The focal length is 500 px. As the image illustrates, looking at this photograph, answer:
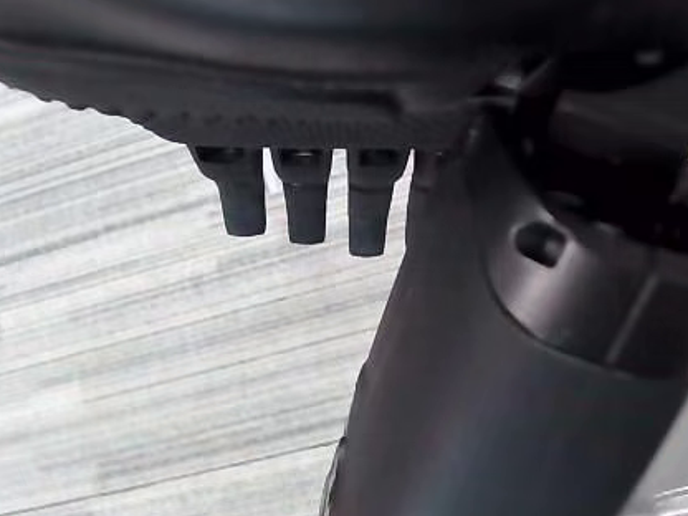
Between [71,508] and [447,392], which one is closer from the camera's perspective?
[447,392]

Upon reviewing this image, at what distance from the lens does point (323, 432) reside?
24.96 inches

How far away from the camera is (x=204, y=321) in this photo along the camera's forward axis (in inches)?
26.37

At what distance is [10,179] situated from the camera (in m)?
0.734

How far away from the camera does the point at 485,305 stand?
2.66 inches

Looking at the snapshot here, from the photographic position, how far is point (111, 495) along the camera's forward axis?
27.18 inches

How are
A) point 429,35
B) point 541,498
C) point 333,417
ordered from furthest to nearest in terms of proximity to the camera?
point 333,417 → point 541,498 → point 429,35

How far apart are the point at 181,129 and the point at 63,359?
741 mm

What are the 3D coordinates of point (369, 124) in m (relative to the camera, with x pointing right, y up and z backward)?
(0.004, 0.020, -0.072)

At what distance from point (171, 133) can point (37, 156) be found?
2.526 ft

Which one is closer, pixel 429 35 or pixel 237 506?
pixel 429 35

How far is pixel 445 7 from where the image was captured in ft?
0.155

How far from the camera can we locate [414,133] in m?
0.074

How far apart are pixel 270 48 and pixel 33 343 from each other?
806 millimetres

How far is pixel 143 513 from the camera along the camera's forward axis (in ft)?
2.231

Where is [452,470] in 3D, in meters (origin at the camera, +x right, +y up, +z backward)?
(0.017, -0.034, -0.080)

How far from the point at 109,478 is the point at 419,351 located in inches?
29.31

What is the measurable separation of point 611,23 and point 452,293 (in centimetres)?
4.0

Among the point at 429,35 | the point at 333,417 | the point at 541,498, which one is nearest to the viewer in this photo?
the point at 429,35

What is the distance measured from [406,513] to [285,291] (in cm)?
56.4

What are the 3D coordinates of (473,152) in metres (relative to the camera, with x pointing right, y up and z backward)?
(0.019, 0.015, -0.071)

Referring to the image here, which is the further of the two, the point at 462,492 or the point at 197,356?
the point at 197,356

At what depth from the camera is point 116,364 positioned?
0.694 metres
